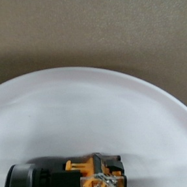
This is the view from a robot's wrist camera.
Say the depth of pixel (8,85). I need it in millimeters. Answer in a sentence.
Pixel (8,85) lies at roughly 136 millimeters from the camera.
What's the depth of pixel (142,183) in this frame in millimeters? Answer in a sentence.
Measured from the camera, pixel (142,183) is 160 millimeters away.
distance from pixel (8,85) to pixel (111,18) in millimeters? Answer in a sentence.
The Euclidean distance from pixel (8,85) to pixel (111,18) measures 69 millimeters.
Find the distance between pixel (76,182) and the camera. I need it in millimeters. Answer in a sentence.
From where the picture was taken, pixel (76,182) is about 134 millimeters away.
Checking: how far is pixel (115,80) from my camera right now in millimeters? Answer in a sentence.
Looking through the camera, pixel (115,80) is about 143 millimeters away.
Could you estimate how far pixel (111,42) is from the camera in millimeters? Answer in a sentence.
Pixel (111,42) sits 148 millimeters from the camera.
If I'm looking through this camera, how far away is pixel (75,167) in millimeters? Answer in a sentence.
From the viewpoint of this photo, pixel (75,167) is 145 millimeters away.
Is pixel (111,18) less than 300 millimeters out from the lens? Answer yes or no.
yes
